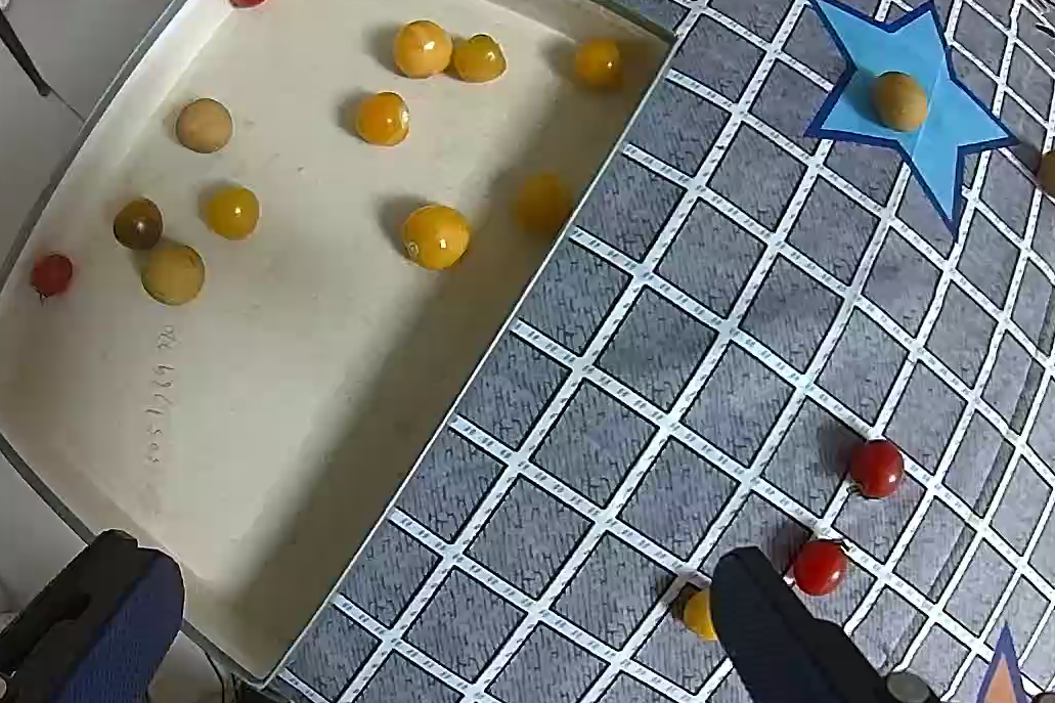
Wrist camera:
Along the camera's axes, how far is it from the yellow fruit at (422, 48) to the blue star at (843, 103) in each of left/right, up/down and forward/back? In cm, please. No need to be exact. Right: 18 cm, down: 1 cm, back: 1 cm
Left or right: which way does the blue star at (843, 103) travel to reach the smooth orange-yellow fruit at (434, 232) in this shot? Left
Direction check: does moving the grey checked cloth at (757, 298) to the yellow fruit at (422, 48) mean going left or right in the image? Left
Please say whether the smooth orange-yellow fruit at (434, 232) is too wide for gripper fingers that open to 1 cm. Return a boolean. True
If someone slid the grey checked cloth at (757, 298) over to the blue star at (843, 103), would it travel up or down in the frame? Up
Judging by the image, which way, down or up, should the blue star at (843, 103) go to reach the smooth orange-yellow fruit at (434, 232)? Down
